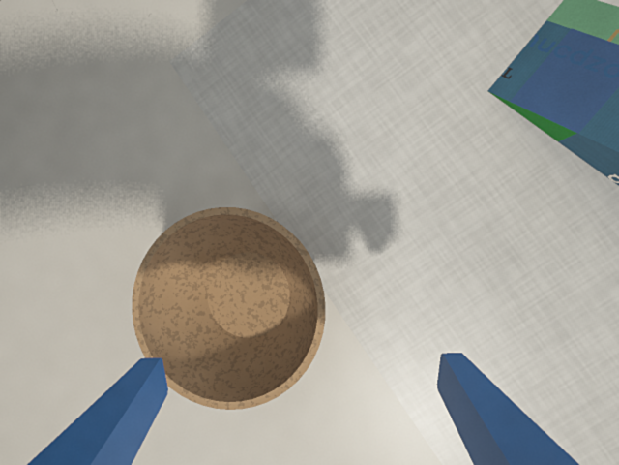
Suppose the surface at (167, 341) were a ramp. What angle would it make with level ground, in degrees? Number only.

67

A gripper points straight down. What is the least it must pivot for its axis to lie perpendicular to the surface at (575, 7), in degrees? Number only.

18

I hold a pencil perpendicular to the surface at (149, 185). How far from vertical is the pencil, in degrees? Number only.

0

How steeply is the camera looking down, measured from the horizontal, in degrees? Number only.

83

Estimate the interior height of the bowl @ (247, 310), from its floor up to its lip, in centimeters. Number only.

3

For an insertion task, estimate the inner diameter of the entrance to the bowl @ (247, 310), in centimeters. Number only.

8

